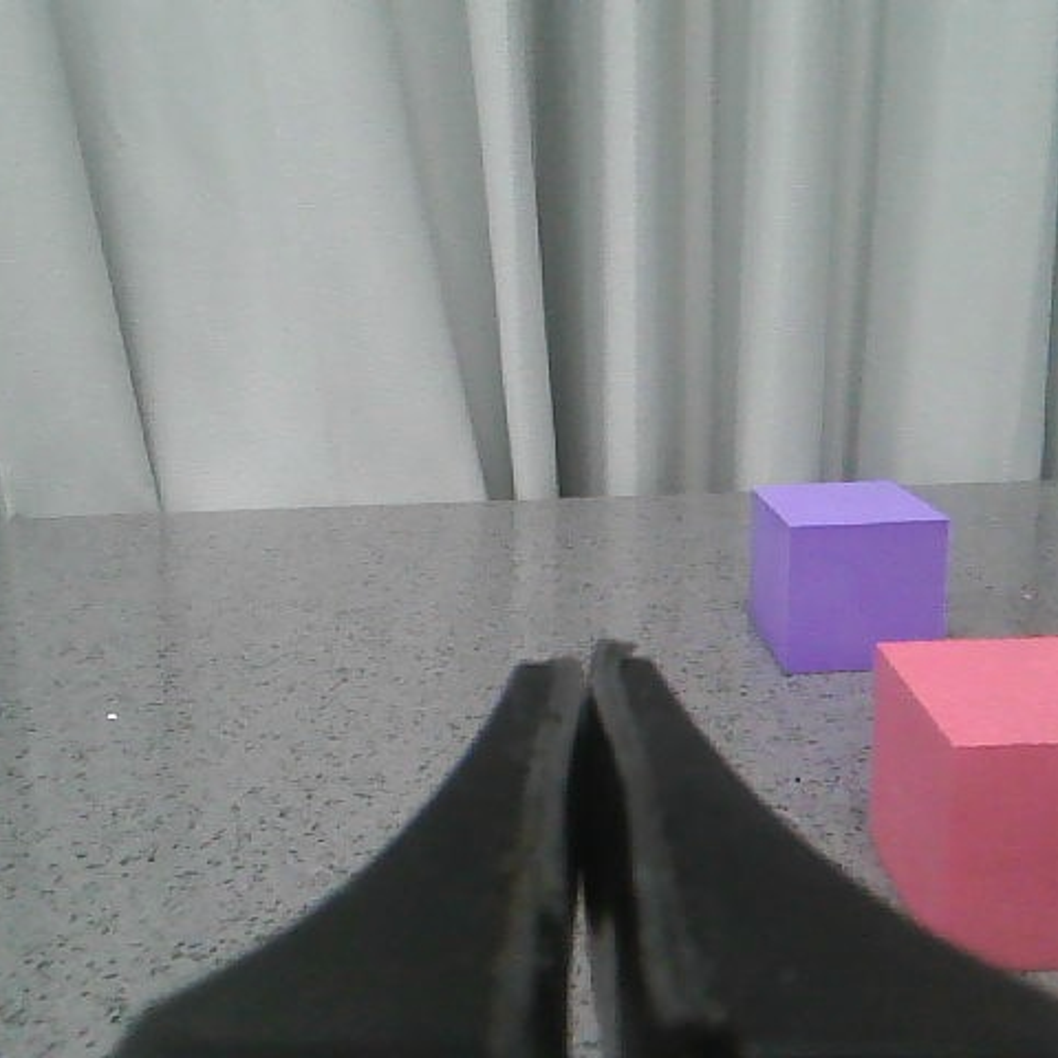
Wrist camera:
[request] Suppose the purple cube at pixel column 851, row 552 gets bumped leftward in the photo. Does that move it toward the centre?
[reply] Yes.
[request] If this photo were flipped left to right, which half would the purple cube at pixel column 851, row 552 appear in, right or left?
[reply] Left.
